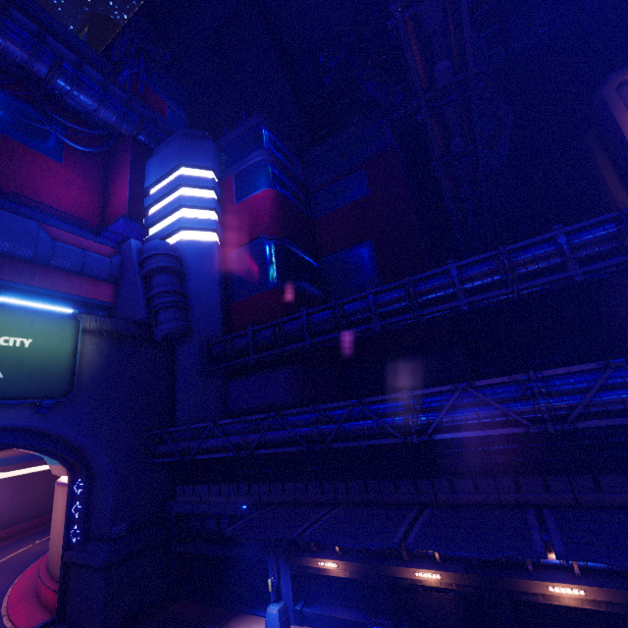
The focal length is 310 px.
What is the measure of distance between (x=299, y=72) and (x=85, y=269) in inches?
2058

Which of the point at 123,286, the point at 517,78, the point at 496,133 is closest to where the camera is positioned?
the point at 123,286

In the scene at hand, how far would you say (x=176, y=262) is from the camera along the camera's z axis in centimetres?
2573

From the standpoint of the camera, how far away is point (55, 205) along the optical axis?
31719 mm

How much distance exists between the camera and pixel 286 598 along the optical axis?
55.0 ft

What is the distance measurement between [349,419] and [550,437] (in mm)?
8567

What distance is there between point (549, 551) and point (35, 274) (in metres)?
31.9

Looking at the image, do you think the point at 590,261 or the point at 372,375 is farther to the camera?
the point at 372,375

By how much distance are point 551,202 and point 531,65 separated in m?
25.8

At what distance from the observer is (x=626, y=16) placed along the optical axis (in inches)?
1517

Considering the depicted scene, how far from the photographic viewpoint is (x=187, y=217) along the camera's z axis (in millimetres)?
30625

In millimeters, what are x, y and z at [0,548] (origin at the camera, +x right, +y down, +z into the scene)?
(-38565, 28788, 38625)

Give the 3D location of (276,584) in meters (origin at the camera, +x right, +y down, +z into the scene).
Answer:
(-2.07, 14.80, 17.19)

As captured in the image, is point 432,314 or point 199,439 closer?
point 432,314

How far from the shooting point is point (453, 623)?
13.5 meters

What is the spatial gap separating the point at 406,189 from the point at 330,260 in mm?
10290

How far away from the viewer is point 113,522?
19766 mm

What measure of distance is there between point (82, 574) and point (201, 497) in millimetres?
7802

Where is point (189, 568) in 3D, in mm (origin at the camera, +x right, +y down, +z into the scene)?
(-8370, 17169, 21172)

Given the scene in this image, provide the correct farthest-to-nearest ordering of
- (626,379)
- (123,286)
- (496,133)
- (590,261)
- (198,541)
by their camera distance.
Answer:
1. (496,133)
2. (123,286)
3. (198,541)
4. (590,261)
5. (626,379)

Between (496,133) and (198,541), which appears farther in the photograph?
(496,133)

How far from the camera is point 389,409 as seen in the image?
15.6 m

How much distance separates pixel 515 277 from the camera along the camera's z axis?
1602 cm
